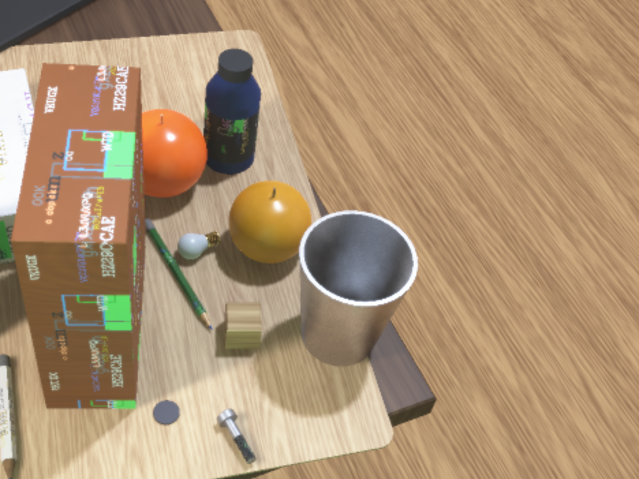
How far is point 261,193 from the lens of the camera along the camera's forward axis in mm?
765

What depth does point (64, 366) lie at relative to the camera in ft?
2.107

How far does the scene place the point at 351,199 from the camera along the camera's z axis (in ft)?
5.978

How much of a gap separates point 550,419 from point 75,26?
40.68 inches

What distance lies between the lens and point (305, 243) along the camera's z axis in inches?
26.94

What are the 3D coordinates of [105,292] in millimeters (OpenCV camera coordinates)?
(-135, 34, 577)

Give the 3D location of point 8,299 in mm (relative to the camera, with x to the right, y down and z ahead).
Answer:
(-254, 49, 744)

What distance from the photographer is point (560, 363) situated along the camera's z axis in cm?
164.2

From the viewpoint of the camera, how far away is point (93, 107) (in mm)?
606

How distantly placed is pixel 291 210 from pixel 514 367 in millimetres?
970

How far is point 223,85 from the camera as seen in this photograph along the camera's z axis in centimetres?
78.9

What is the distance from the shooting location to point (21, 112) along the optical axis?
0.792m

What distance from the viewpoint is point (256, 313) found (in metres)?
0.733

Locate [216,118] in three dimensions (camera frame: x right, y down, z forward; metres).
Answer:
(-0.091, -0.107, 0.808)
